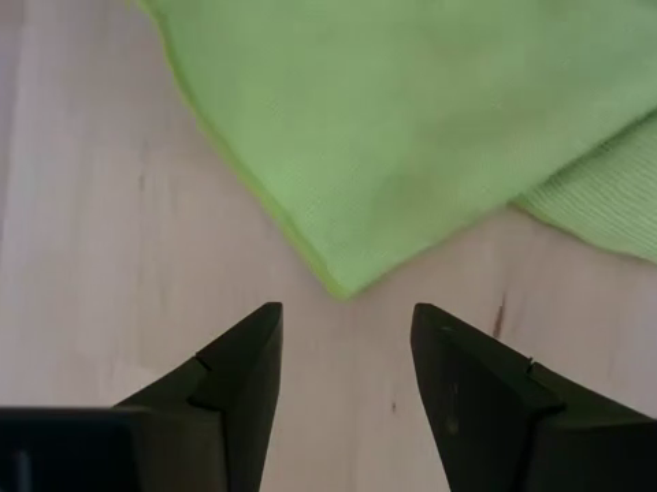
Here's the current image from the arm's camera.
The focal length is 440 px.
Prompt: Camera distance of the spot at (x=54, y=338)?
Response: 20.9 centimeters

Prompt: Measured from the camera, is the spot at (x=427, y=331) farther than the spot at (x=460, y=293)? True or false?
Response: false

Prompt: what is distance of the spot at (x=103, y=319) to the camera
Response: 20.5 centimeters

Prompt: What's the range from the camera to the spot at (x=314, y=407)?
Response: 18.9 centimeters

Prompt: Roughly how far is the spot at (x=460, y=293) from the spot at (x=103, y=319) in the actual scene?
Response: 16.3 centimeters

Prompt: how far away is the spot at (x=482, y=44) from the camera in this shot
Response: 18.1 centimeters

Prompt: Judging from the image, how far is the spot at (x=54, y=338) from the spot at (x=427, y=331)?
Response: 19.5 centimeters

